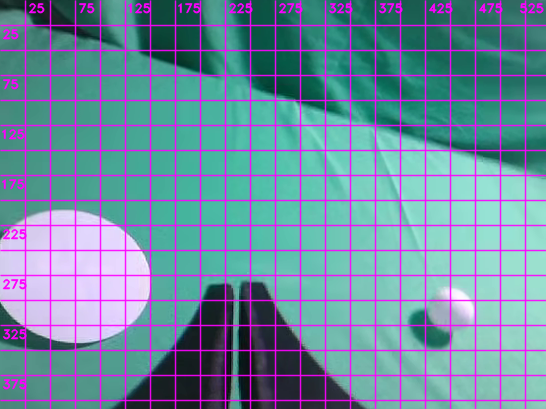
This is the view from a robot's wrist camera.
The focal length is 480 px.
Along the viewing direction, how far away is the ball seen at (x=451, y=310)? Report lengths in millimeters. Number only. 434
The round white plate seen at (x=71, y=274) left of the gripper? yes
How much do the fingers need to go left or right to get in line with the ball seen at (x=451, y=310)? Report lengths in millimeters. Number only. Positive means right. +191
